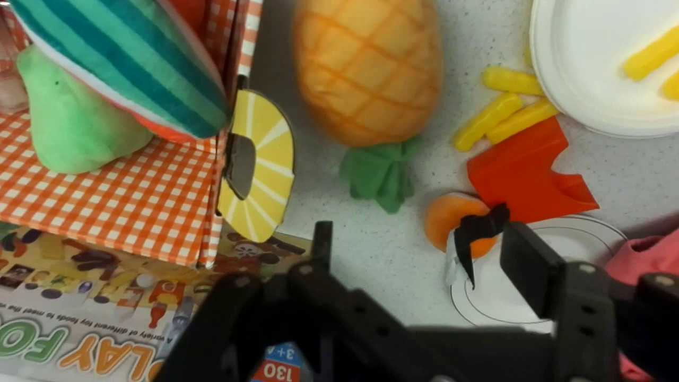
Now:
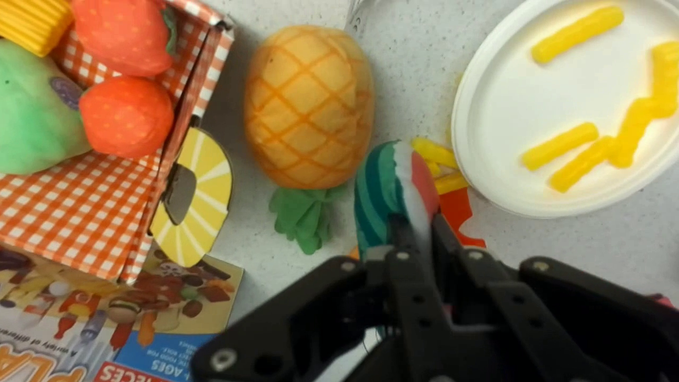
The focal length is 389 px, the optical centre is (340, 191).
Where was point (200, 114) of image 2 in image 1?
[246, 73]
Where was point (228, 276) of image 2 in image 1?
[302, 250]
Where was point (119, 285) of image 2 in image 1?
[199, 270]
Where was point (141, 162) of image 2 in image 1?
[198, 147]
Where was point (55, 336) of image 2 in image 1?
[150, 326]
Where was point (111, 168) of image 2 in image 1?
[171, 157]
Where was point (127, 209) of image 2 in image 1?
[193, 194]
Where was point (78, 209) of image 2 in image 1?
[147, 201]
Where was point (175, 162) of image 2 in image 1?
[229, 133]
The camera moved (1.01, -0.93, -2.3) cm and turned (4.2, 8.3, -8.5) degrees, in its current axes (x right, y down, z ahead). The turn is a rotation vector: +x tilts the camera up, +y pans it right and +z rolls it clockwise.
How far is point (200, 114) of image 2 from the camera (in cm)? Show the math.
In image 1: (246, 73)
Lens distortion: small
Without the rotation = (246, 73) rotated by (-4.2, -8.3, 8.5) degrees = (204, 82)
Parallax in y = 82 - 114 = -32 px
Pixels from centre = 82 - 191 = -109 px
Depth = (focal length * move down - pixels from centre * move ahead) / parallax = (389 * (-0.93) - (-109) * (-2.3)) / (-32) = (-361.77 - 250.7) / (-32) = -612.47 / (-32) = 19.1 cm
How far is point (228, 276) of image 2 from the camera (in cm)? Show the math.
In image 1: (302, 250)
Lens distortion: small
Without the rotation = (302, 250) rotated by (-4.2, -8.3, 8.5) degrees = (232, 271)
Parallax in y = 271 - 276 = -5 px, too small to triangulate
Depth by eye: about 35.6 cm
